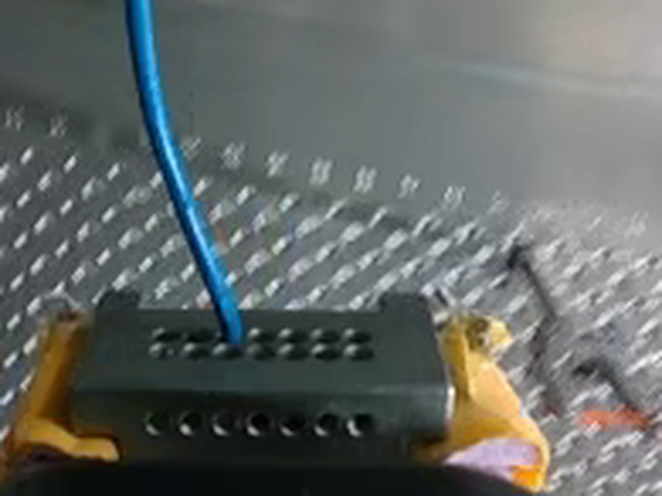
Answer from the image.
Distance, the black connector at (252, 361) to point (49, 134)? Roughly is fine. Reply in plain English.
The distance is about 0.36 m.

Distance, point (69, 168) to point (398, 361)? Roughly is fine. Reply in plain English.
I get 0.37 m.

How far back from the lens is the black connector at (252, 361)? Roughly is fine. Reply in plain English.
Close to 0.12 m.

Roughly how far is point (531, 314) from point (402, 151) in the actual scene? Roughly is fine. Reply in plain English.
~0.10 m

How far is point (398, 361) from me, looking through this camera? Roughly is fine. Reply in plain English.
It's roughly 0.12 m from the lens.

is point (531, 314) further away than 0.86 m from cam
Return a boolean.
False

